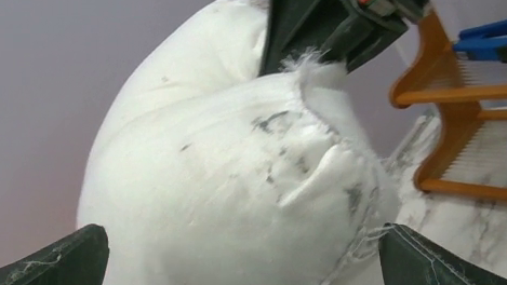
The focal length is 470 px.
the white pillow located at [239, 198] fingertip range	0.020 m
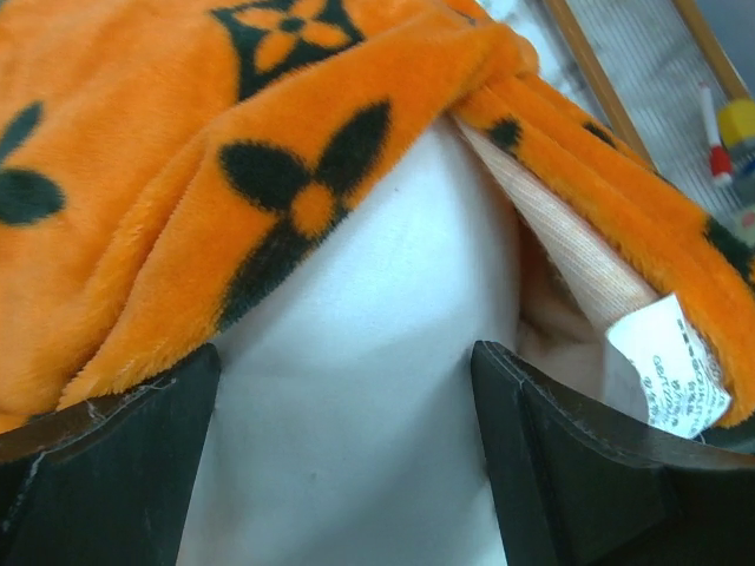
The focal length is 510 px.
the white tag located at [656, 339] fingertip range	0.080 m
